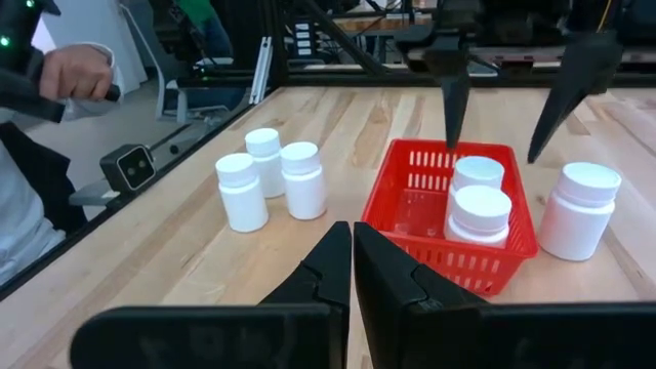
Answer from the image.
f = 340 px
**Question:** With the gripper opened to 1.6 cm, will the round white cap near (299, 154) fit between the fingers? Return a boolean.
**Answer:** false

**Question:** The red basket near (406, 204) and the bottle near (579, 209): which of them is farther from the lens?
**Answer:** Probably the red basket.

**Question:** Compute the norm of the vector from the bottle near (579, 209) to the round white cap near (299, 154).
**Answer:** Estimated: 22.7 cm.

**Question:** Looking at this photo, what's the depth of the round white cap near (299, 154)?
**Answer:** Its depth is about 31.3 cm.

